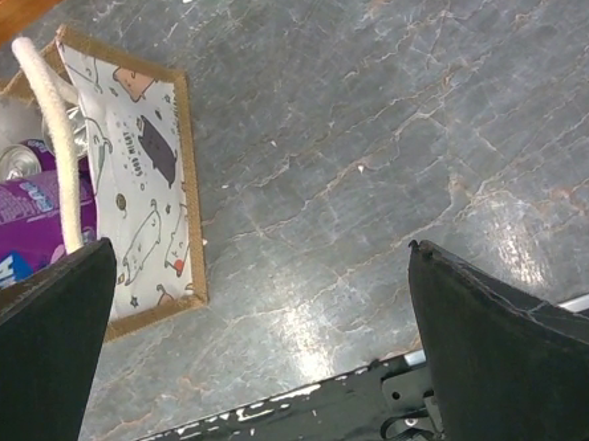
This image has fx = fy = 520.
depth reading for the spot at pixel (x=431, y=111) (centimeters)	41.2
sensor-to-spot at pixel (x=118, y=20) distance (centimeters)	49.1
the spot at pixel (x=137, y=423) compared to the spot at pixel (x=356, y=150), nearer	spot at pixel (x=356, y=150)
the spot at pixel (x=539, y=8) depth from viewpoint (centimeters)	38.7
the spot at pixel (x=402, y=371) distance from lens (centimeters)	42.6
